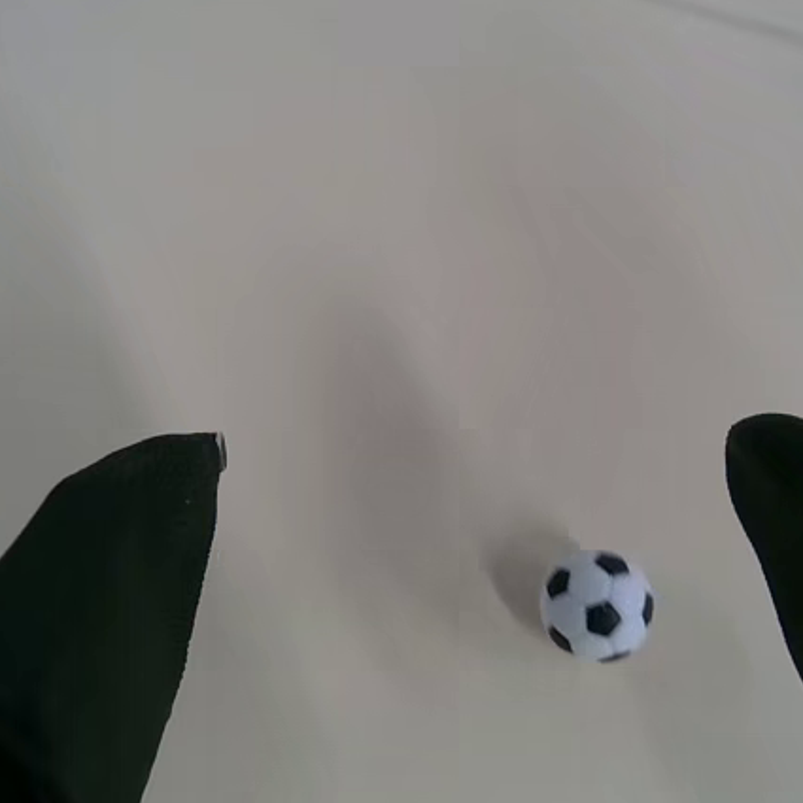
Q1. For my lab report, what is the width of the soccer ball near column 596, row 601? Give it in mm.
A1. 22 mm

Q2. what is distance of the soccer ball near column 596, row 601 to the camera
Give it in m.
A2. 0.150 m

